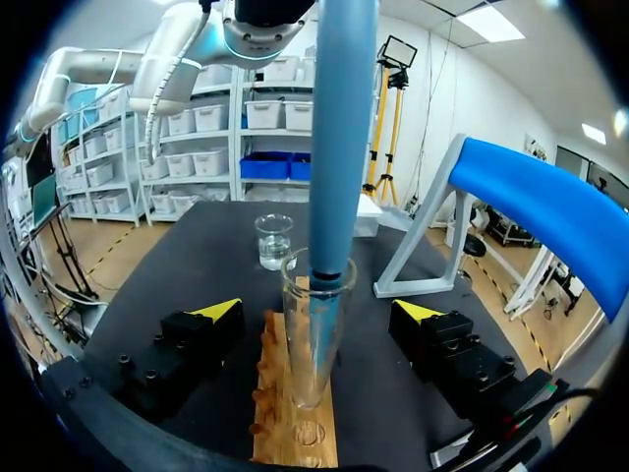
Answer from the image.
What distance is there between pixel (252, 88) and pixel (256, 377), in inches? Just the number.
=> 72.1
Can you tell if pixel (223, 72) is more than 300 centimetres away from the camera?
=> No.
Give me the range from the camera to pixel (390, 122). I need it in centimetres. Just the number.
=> 197.4
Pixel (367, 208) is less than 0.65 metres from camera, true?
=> Yes.
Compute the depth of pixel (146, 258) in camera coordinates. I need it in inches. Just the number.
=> 13.1
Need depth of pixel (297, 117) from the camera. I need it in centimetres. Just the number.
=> 142.6
